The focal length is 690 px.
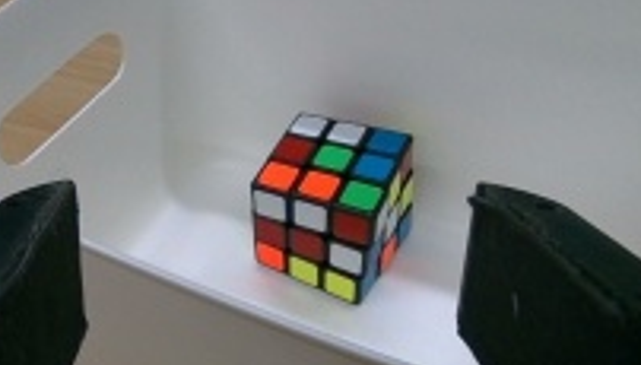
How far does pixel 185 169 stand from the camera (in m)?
0.378

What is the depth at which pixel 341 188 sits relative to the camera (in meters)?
0.295

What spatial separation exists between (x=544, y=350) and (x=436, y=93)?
235mm

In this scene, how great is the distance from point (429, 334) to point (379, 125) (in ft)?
0.328

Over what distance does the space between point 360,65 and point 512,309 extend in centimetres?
23.9

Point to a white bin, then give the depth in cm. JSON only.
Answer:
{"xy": [528, 20], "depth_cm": 27.6}

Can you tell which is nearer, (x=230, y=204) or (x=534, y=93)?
(x=534, y=93)

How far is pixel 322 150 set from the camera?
0.313 meters

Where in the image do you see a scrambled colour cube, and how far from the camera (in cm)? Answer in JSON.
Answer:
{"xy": [334, 207], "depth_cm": 28.9}

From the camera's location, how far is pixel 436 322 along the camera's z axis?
0.314 m

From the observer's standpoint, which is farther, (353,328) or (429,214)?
(429,214)

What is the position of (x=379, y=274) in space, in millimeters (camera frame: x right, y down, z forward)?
(26, 43, 328)

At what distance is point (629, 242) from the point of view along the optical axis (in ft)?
1.007

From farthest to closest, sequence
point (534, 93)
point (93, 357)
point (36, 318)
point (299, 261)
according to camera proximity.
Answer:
point (299, 261) → point (534, 93) → point (93, 357) → point (36, 318)

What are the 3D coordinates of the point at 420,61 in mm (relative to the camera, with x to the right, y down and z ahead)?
(42, -51, 307)

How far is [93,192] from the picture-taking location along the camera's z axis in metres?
0.323

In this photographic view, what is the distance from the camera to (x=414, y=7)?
29.4cm

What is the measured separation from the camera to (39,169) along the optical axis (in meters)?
0.289
